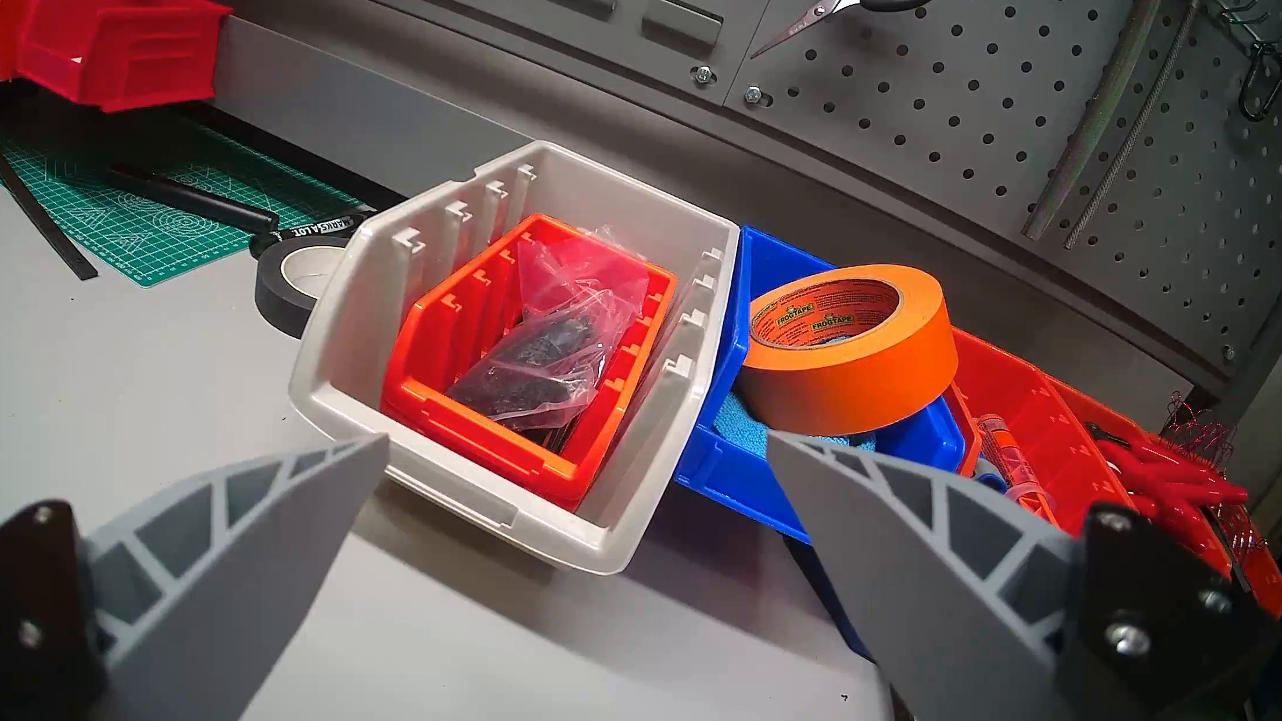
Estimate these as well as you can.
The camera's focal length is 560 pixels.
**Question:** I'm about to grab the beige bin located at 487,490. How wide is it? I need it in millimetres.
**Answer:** I'd say 149 millimetres.

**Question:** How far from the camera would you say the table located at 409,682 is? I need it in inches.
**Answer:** 8.4 inches.

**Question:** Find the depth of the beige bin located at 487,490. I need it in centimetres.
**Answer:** It's 20.9 centimetres away.

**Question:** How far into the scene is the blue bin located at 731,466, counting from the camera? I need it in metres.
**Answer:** Roughly 0.227 metres from the viewpoint.

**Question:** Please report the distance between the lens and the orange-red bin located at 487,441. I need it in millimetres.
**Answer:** Around 248 millimetres.

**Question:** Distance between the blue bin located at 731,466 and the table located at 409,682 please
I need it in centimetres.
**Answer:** roughly 15.9 centimetres

